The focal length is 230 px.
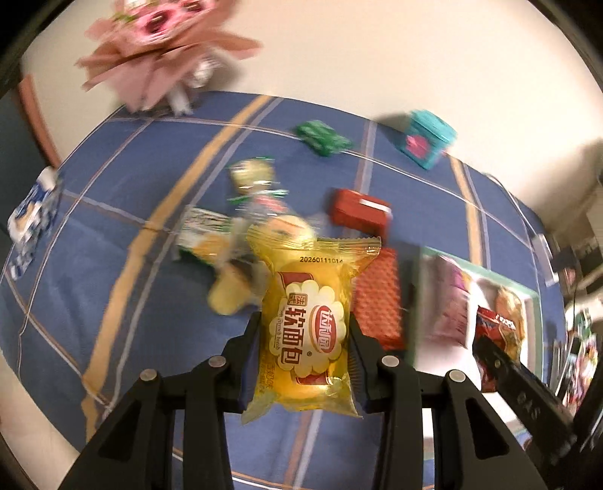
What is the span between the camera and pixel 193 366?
0.186 m

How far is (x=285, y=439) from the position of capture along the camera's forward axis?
16.7 centimetres

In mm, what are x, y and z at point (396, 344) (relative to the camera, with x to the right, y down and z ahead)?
(98, 87, 211)

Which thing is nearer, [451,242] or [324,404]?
[324,404]

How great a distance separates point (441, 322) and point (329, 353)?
0.177 meters

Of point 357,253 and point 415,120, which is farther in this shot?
point 415,120

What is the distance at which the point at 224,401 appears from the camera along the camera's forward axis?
0.208 ft

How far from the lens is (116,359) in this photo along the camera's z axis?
0.171 meters

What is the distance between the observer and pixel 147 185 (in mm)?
271

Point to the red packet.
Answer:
[497, 332]

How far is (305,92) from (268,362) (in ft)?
1.651

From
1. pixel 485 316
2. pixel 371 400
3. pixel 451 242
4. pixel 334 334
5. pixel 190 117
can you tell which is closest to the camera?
pixel 371 400

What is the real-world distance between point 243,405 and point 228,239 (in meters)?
0.178

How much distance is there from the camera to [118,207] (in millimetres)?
250

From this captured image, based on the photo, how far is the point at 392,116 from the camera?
0.396 m

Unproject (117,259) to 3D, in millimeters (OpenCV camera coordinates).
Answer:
(-225, 0, 218)

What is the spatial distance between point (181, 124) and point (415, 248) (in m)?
0.453

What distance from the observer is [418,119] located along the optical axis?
30.4cm

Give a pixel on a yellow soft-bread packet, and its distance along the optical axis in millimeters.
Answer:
(309, 294), 98 millimeters

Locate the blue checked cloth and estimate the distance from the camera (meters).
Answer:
[112, 301], 0.196 meters
